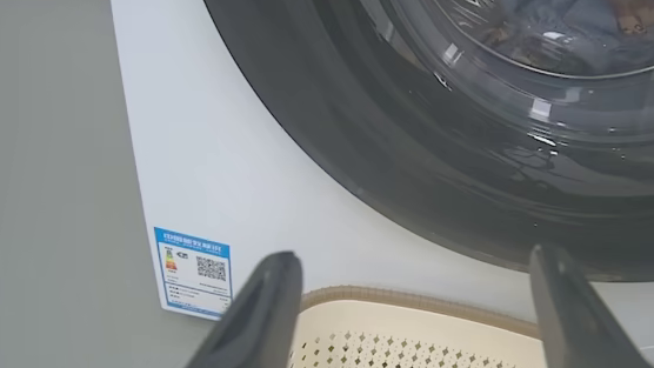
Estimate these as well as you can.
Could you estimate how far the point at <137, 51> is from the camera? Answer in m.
0.38 m.
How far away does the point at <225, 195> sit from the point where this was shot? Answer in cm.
43 cm.
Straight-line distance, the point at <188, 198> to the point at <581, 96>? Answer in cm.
29 cm.
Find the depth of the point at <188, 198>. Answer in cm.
44 cm.
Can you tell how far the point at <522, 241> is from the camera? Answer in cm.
36 cm.
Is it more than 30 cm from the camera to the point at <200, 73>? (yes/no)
Yes.
